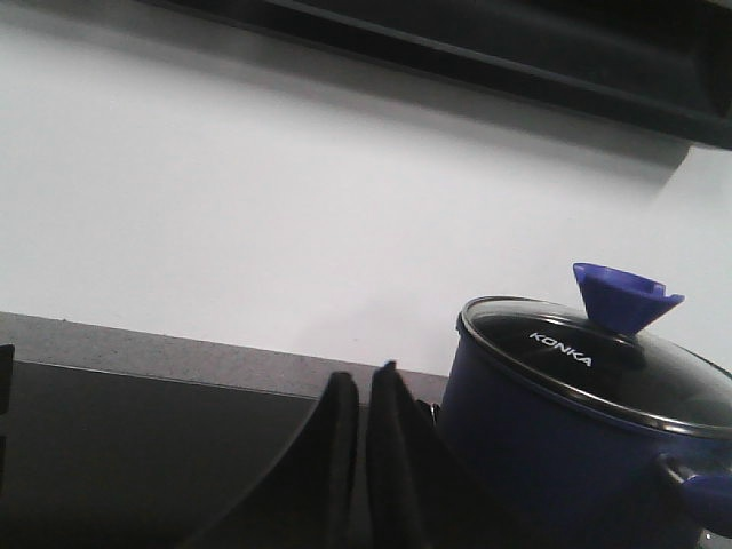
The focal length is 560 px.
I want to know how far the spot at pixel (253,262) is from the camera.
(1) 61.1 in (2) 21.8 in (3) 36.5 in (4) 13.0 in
(2) 21.8 in
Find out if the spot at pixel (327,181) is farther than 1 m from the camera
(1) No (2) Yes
(1) No
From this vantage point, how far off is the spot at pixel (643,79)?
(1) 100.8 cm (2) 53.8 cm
(2) 53.8 cm
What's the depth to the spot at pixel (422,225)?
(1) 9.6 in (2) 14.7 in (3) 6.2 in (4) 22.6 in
(4) 22.6 in
